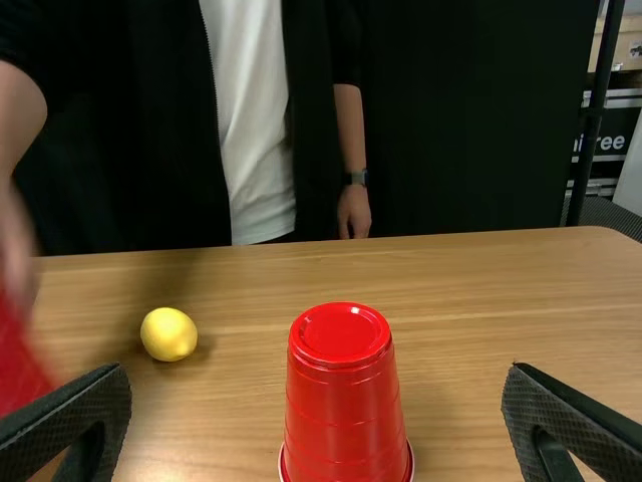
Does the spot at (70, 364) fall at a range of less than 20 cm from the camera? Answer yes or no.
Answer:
no
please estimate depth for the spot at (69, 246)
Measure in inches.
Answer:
Maybe 28.6 in.
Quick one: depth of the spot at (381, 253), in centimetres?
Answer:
That's 58.9 cm.
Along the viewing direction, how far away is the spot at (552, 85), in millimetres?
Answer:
Depth: 741 mm.
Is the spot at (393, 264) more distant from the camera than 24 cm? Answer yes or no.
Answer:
yes
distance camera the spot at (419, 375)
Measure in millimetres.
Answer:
I'd say 356 mm.
